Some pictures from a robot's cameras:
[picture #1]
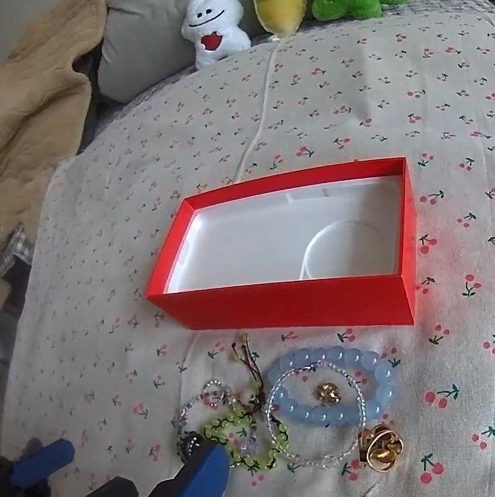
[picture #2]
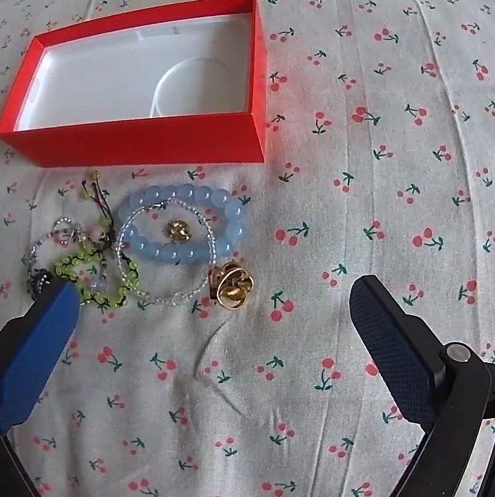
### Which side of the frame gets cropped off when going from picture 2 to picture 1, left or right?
right

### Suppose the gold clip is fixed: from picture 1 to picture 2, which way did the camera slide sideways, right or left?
right

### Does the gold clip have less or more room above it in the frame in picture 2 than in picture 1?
less

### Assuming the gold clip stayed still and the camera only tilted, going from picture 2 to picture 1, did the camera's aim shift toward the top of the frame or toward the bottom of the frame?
toward the top of the frame

